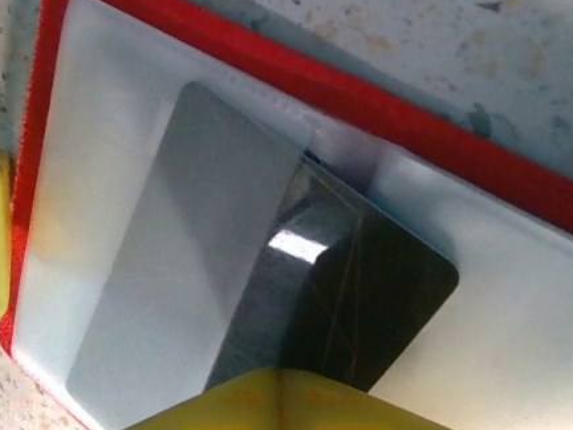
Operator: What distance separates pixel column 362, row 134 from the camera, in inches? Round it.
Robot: ~3 inches.
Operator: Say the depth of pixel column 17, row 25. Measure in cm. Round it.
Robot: ~11 centimetres.
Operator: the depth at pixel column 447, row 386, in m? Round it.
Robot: ~0.09 metres.
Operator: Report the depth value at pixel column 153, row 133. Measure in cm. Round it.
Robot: ~10 centimetres.
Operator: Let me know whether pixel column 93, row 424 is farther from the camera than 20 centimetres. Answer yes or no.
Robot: No.
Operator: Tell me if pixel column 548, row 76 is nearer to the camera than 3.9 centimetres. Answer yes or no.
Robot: No.
